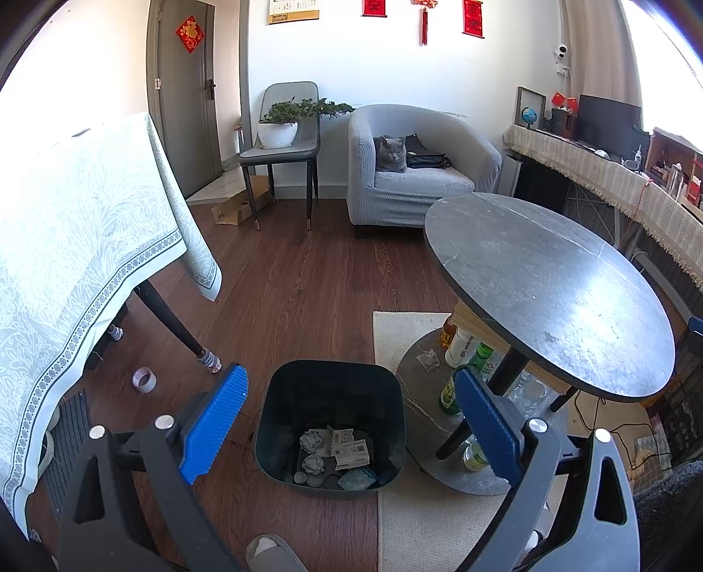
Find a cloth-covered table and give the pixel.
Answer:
[66, 247]

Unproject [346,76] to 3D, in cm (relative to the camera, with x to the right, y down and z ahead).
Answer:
(-1.8, -128.6, 124.4)

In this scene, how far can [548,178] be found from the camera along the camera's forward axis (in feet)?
4.143

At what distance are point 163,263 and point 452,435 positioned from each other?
587 mm

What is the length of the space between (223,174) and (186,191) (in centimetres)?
59.4

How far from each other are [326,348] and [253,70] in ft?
5.558

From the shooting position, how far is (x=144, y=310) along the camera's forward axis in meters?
0.922

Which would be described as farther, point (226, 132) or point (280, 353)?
point (226, 132)

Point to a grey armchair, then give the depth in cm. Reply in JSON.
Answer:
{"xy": [418, 175], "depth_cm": 108.0}

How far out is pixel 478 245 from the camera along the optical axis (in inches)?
12.26

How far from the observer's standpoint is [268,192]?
1.659m

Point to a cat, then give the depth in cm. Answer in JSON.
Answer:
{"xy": [390, 154], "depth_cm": 100.1}

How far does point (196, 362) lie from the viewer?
0.754 metres

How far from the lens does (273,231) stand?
1409 mm

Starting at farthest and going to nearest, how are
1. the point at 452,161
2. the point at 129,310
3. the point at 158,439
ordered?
the point at 452,161, the point at 129,310, the point at 158,439

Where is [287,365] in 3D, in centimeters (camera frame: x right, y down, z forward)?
(-10.7, 12.7, 44.6)

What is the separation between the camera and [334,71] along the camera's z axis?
122.1 cm

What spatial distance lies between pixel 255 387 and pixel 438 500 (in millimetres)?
574

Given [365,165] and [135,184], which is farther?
[365,165]

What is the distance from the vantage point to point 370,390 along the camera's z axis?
0.493 metres
